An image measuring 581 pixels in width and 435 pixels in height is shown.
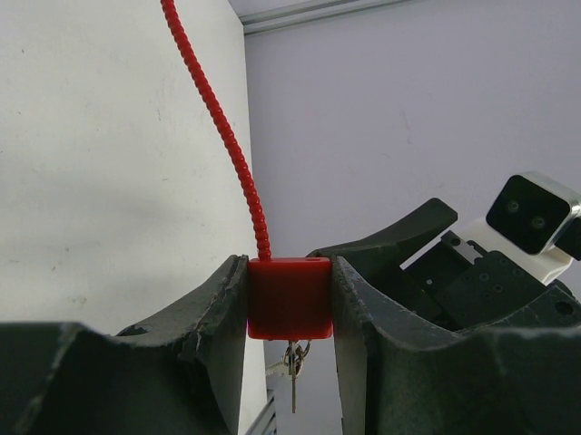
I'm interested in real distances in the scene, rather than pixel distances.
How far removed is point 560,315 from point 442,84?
0.560 m

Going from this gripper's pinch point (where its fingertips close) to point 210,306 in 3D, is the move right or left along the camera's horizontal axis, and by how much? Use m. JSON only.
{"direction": "left", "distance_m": 0.021}

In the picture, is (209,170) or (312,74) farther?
(312,74)

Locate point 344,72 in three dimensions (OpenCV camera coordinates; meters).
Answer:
(0.102, -0.284, 0.678)

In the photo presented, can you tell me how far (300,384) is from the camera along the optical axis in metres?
0.662

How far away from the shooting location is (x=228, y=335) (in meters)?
0.095

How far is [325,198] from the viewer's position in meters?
0.668

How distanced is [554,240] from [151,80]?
1.230 ft

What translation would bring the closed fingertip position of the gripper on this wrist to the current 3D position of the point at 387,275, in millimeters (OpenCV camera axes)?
(61, 16, 77)

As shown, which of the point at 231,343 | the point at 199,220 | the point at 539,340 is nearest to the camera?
the point at 539,340

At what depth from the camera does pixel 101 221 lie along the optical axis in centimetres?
28.2

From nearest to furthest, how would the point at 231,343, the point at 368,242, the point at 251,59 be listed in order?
the point at 231,343
the point at 368,242
the point at 251,59

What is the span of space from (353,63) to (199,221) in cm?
44.7

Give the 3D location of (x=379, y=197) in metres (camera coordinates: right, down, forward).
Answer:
(0.160, -0.044, 0.647)

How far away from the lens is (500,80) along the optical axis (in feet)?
2.011

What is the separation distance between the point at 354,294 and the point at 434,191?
0.582m

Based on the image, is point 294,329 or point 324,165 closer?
point 294,329

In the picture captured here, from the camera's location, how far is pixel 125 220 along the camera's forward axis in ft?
1.014

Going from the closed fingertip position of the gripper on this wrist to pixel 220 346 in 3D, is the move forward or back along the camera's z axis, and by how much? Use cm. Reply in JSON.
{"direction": "back", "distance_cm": 6.4}

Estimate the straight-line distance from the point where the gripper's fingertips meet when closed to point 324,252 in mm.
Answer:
40

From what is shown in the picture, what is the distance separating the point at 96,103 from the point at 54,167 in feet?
0.244

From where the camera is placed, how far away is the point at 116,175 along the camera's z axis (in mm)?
303

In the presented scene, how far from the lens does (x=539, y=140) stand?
59.1 cm

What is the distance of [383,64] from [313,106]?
15.0 centimetres

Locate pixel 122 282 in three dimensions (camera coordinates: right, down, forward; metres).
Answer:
(-0.142, 0.052, 0.298)

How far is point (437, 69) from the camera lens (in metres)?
0.640
